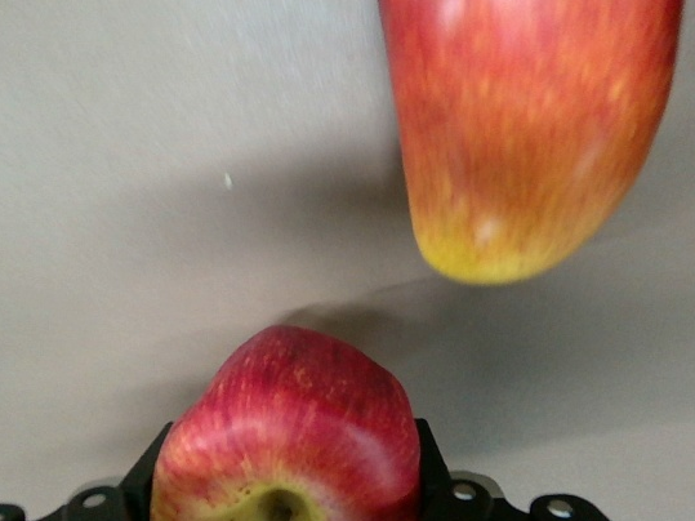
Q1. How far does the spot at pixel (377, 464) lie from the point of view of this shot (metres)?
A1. 0.115

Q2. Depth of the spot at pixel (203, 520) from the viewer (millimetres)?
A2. 112

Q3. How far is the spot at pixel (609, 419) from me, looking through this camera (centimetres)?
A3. 18.2

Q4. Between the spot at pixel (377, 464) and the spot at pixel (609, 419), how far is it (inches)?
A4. 4.3

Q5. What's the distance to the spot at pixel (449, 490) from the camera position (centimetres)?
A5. 11.4

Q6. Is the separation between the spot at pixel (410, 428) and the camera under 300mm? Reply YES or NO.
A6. YES.

